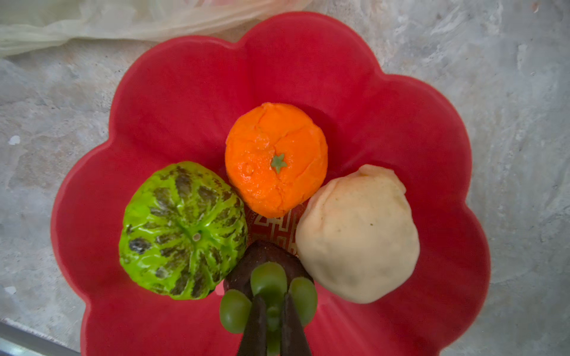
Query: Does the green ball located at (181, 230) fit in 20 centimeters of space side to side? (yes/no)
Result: yes
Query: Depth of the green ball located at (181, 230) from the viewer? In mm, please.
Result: I'd say 101 millimeters.
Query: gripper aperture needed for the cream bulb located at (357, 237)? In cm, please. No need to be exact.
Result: 7 centimeters, roughly.
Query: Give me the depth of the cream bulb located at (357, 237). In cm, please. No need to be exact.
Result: About 11 centimeters from the camera.
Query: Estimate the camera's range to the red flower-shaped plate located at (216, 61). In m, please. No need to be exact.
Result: It's roughly 0.12 meters from the lens.
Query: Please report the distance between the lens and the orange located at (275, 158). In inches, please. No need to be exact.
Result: Depth: 4 inches.
